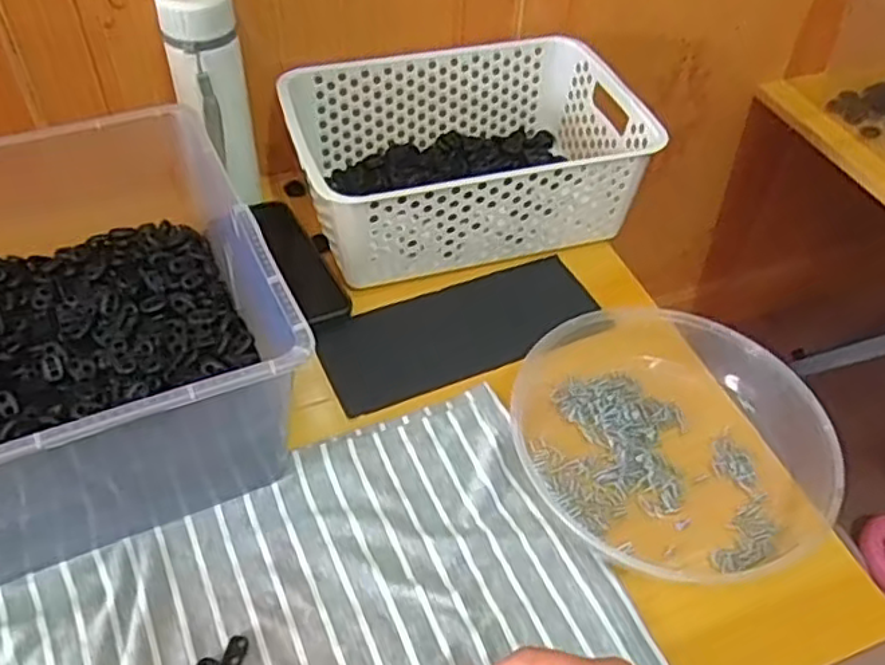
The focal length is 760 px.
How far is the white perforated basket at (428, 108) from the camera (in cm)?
71.3
